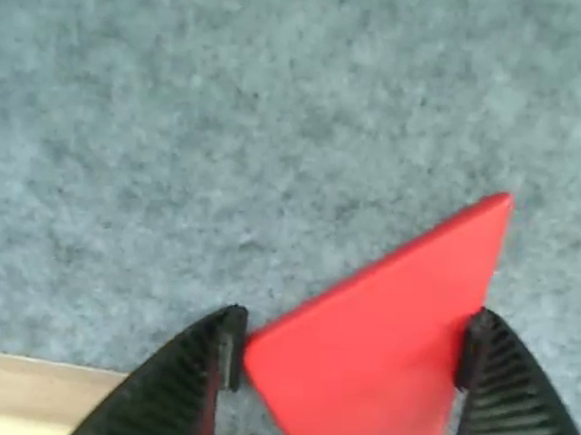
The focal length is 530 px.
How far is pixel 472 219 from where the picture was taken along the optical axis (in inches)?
4.45

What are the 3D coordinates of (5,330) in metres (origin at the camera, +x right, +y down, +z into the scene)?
(-0.065, 0.026, 0.124)

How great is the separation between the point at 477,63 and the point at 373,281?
0.053 metres

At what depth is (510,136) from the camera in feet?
0.384

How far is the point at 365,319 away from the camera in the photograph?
0.366 ft

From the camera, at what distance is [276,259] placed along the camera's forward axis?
121 mm

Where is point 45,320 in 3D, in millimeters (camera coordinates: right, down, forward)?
(-56, 24, 124)

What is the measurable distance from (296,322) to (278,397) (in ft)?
0.056

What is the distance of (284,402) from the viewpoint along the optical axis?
4.47 inches

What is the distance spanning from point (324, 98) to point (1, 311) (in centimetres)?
8.7

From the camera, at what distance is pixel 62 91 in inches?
4.70

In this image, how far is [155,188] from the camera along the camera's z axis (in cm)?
12.0

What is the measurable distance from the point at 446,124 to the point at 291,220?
4.0cm

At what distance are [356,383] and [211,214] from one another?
0.160 ft

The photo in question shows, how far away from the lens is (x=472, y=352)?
0.107 meters

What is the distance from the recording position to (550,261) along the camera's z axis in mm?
119

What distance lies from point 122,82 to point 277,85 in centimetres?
3.4

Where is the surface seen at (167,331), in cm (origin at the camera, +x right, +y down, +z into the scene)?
(-2.8, 2.6, 12.3)
